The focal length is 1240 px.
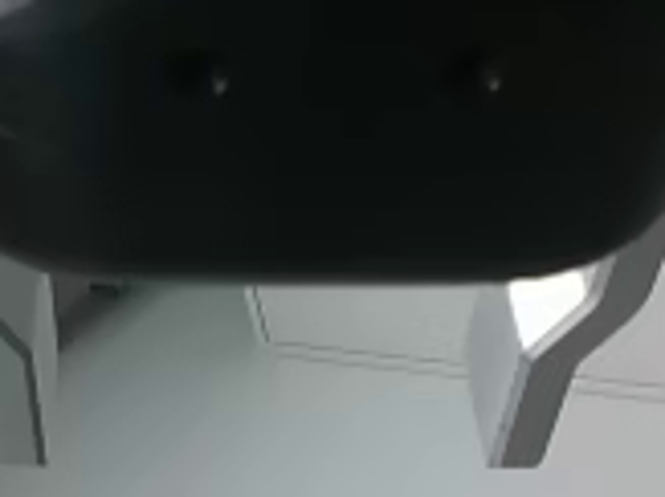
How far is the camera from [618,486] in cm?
156.0

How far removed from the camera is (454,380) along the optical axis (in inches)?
72.29

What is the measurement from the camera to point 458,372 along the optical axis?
1.827 metres

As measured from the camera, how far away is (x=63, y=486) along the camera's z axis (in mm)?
1781

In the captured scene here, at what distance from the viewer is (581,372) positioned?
1719 mm

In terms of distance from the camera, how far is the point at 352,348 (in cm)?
190.0

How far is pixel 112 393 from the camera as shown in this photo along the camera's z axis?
1.987m

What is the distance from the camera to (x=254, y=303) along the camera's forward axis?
197.0 centimetres

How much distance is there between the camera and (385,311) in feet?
6.028

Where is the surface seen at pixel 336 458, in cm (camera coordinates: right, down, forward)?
(0.7, 29.1, 171.5)

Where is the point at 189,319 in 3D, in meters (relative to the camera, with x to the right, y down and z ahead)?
(-0.248, 0.123, 2.155)

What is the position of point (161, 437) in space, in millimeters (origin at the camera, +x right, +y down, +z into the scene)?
(-257, 286, 1847)
